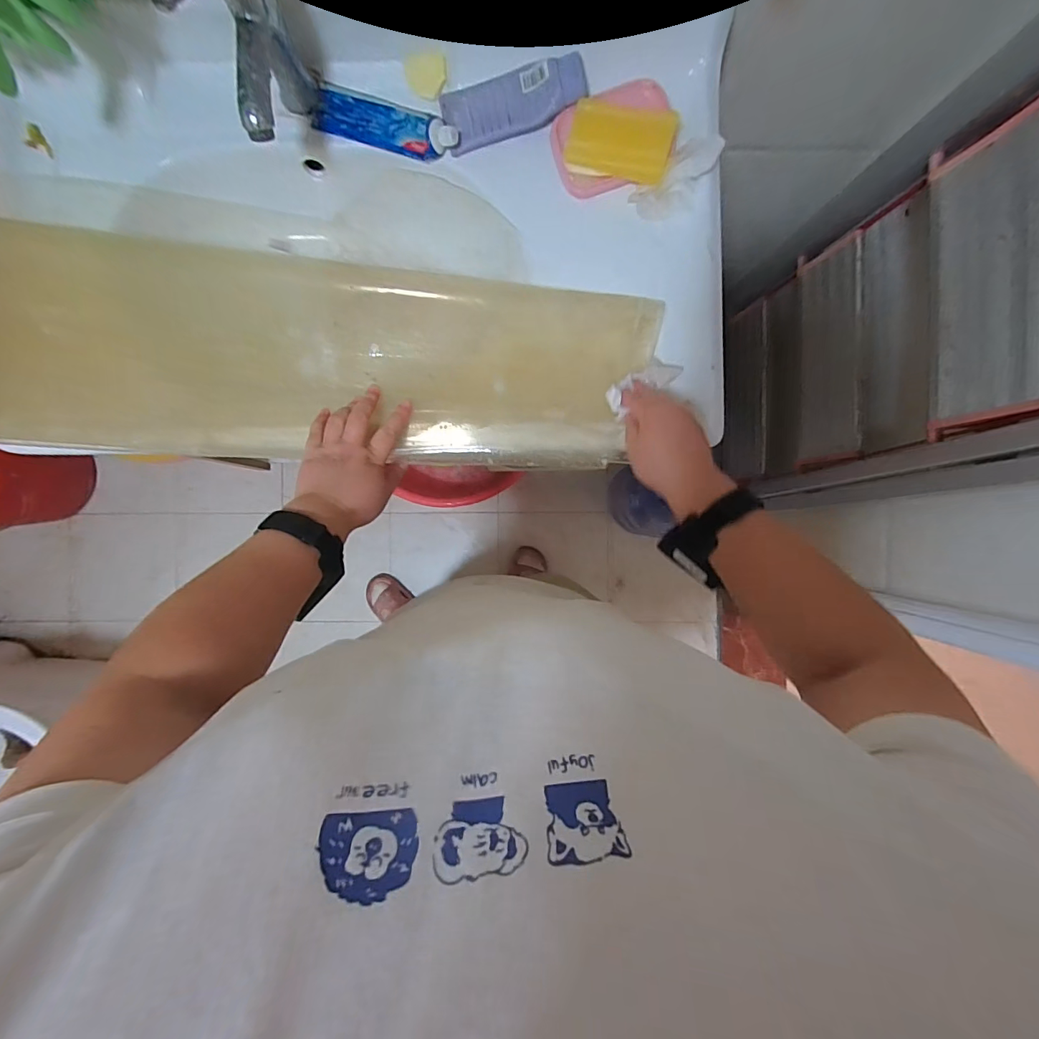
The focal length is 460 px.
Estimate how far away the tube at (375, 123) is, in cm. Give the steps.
Edge pixels: (317, 103), (457, 144)
Real span ≈ 16.5 cm
Span in the image = √((457 - 317)² + (144 - 103)²) = 146 px
Distance from the camera = focal length × real span / span in the image = 460 × 16.5 / 146 = 52.0 cm
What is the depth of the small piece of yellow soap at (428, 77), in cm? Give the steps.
Edge pixels: (427, 52), (427, 100)
Real span ≈ 5.4 cm
Span in the image = 100 - 52 = 48 px
Distance from the camera = focal length × real span / span in the image = 460 × 5.4 / 48 = 51.8 cm
